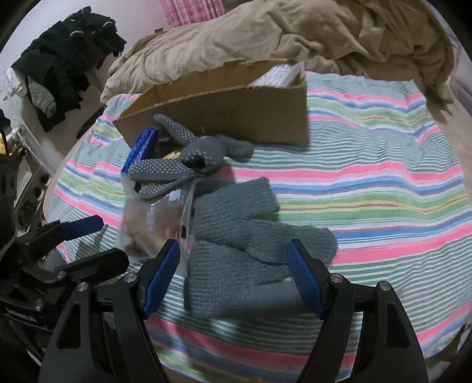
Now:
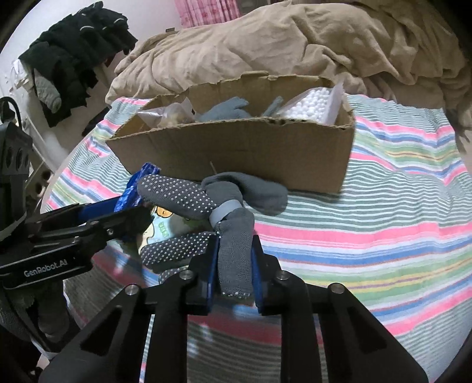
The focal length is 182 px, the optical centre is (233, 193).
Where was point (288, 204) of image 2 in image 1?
[261, 153]
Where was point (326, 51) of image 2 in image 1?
[298, 39]
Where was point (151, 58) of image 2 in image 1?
[143, 57]
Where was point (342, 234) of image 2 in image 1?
[310, 171]
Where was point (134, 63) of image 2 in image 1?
[127, 63]
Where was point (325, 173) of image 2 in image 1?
[289, 125]
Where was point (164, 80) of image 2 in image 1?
[157, 76]
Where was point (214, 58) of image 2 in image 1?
[201, 53]
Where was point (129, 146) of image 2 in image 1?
[134, 124]
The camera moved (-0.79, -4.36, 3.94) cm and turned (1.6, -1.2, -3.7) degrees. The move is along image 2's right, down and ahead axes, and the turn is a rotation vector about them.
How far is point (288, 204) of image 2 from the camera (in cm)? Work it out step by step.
Same point in image 1: (261, 153)
Lens distortion: small
With the camera's turn undone = (261, 153) rotated by (-1.6, 1.2, 3.7) degrees = (267, 160)
Disparity in y = 160 − 204 = -44 px
Pixels from centre = 160 − 193 = -33 px
Depth = (focal length × move down − pixels from centre × move ahead) ÷ disparity = (182 × (-4.36) − (-33) × 3.94) ÷ (-44) = (-793.52 − (-130.02)) ÷ (-44) = -663.5 ÷ (-44) = 15.1 cm
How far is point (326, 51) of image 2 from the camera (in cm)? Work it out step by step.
Same point in image 1: (298, 39)
Lens distortion: too large to triangulate
Depth ≈ 21.5 cm
